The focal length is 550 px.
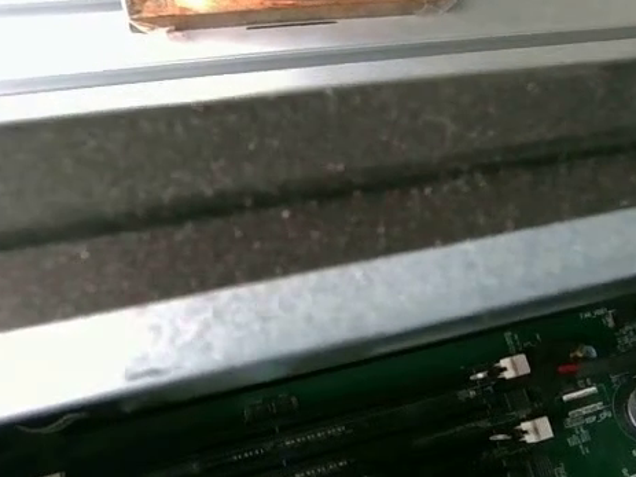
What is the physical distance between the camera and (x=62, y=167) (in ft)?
0.112

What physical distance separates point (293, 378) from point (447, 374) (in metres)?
0.054

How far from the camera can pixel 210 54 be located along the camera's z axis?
0.245 meters

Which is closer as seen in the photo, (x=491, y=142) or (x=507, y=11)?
(x=491, y=142)

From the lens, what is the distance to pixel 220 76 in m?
0.242

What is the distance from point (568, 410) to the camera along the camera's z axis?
0.194m

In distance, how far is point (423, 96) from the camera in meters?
0.041

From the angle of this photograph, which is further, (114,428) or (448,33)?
(448,33)

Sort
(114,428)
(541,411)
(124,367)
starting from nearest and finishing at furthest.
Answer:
(124,367), (114,428), (541,411)

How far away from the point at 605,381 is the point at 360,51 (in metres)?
0.178

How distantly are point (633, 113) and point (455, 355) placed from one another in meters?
0.159

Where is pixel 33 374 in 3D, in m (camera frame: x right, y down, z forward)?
(-0.017, 0.008, 0.032)

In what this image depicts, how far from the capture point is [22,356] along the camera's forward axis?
0.104 feet

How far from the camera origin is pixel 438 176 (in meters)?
0.040

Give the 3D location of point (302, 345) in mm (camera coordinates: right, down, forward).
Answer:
(-1, 7, 35)

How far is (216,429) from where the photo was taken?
0.559ft

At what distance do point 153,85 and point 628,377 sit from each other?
22.5 cm

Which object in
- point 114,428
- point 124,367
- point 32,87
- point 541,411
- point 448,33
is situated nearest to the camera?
point 124,367

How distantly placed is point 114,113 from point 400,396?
0.541 ft

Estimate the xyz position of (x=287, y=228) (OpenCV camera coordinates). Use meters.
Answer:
(-0.002, -0.001, 0.037)

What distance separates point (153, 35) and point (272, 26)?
55mm

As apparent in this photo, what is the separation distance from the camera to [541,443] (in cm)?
18.8

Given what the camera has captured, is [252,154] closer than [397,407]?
Yes
